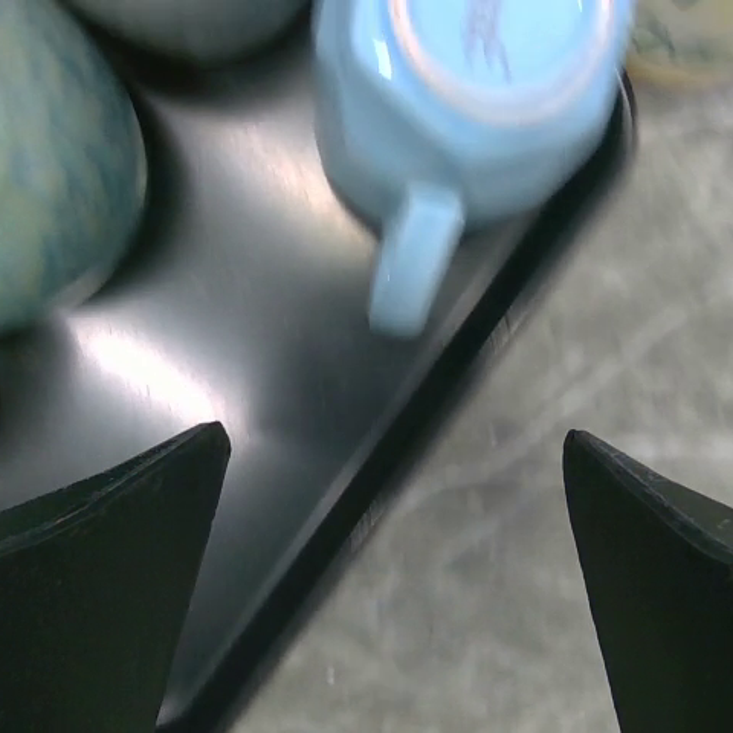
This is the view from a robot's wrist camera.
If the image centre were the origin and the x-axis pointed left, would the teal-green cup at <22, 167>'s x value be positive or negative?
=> positive
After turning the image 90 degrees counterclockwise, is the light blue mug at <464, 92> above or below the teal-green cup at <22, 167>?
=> above
